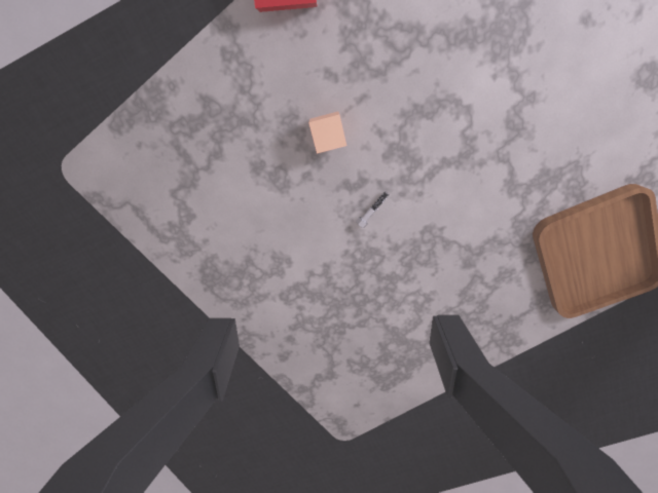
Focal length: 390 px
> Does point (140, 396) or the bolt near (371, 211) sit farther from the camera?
Farther: point (140, 396)
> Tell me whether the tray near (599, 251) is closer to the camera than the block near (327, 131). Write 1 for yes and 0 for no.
0
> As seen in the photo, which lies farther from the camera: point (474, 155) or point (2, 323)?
Point (2, 323) is the more distant one.
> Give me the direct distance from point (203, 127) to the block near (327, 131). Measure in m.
approx 0.10 metres
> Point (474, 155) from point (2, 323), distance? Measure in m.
My estimate is 1.59 metres.
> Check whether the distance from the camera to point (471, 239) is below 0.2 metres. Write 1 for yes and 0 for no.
0
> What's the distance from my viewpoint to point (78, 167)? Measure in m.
0.33 metres or so.
